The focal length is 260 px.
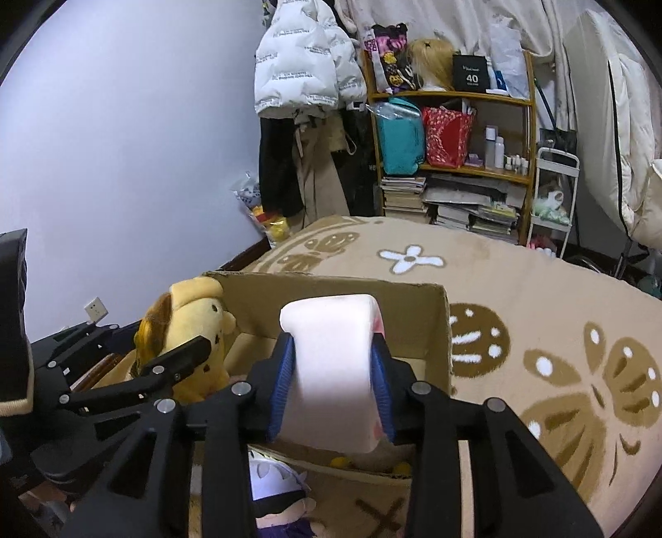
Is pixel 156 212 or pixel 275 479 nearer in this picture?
pixel 275 479

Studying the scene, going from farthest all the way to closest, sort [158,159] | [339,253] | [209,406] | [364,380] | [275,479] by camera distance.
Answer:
[158,159]
[339,253]
[275,479]
[364,380]
[209,406]

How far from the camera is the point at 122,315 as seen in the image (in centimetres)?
83.6

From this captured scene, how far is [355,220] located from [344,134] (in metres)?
0.674

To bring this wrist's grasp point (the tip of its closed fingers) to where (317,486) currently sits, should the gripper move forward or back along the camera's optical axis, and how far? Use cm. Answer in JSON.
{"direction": "forward", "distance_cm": 4.2}

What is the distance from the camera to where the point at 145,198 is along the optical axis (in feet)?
2.692

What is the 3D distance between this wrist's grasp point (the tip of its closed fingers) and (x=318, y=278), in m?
0.100

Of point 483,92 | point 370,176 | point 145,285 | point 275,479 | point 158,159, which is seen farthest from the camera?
point 370,176

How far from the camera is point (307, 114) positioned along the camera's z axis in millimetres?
867

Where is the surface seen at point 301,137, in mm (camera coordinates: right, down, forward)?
(-123, -581, 965)

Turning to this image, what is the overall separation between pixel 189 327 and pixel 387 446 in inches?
6.81

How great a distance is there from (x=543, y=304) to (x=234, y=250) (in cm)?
129.8

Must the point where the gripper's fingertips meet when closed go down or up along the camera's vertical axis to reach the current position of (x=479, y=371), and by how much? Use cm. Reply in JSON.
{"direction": "down", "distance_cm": 6.9}

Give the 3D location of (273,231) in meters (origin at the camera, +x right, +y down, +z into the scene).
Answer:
(-0.274, -0.212, 1.210)

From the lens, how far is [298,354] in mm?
109

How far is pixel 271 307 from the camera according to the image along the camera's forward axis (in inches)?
10.51

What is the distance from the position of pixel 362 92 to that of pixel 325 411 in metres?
1.089

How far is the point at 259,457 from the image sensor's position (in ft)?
0.549

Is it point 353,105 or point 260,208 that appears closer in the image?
point 353,105

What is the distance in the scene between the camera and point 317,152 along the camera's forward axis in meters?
1.037

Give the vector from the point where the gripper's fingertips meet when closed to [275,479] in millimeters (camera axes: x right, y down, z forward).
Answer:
(-44, 122, 19)

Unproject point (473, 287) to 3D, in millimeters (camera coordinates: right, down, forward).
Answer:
(210, 19, 332)

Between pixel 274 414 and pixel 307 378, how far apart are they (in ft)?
0.126

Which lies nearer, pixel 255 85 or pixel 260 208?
pixel 255 85

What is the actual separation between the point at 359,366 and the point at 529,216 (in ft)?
3.578

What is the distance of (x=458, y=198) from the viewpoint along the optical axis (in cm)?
97.5

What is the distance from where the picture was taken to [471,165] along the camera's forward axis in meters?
0.905
